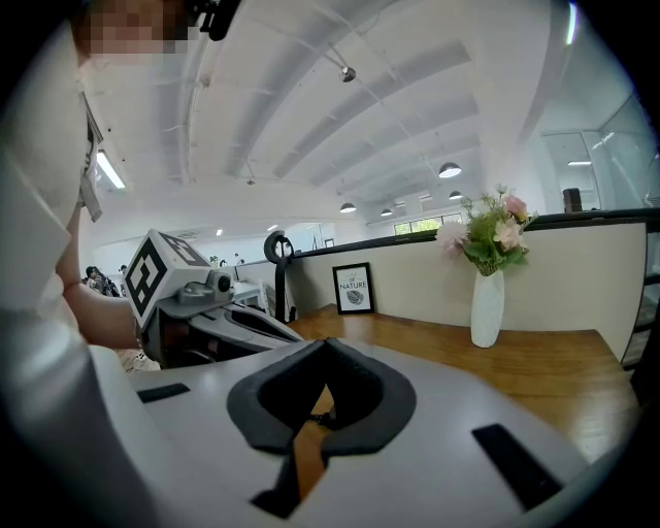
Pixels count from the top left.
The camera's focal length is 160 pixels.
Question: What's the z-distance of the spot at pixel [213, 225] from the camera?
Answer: ~371.8 centimetres

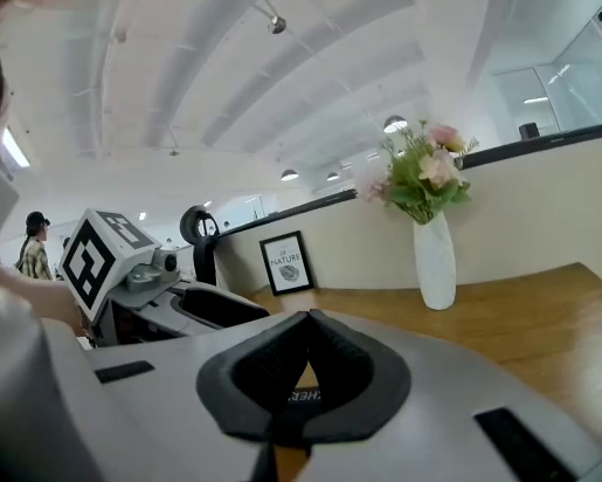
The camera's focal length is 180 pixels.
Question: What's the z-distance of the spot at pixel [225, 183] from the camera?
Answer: ~463.1 centimetres

